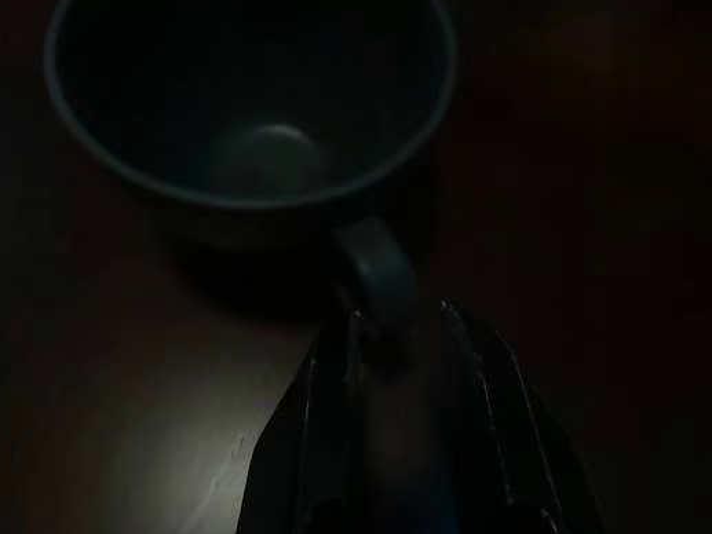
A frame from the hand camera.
How far does the spot at pixel x=585, y=238 lie from the point of view of this shot? I need it in centimetres. Just the number. 20.9
what depth is the spot at pixel x=252, y=375 at
I need it in centimetres. Just the number. 17.3
Which is farther away in this picture, the spot at pixel x=138, y=278 or the spot at pixel x=565, y=487? spot at pixel x=138, y=278
Tell me the distance between the camera and the spot at pixel x=103, y=285. I need it in centimetres. Just the number. 18.3
What distance is the spot at pixel x=543, y=264 from the camera at? I need it in centimetres. Just the number. 20.2
Depth estimate for the spot at pixel x=247, y=227, please. I need it in centimetres. Just the number. 12.7
The spot at pixel x=565, y=487 is how far from the spot at pixel x=103, y=285? I need it in centimetres. Just the number. 15.8
How distant is the spot at pixel x=585, y=238 from the spot at pixel x=252, y=375? I need it in centimetres. Just the number. 12.9
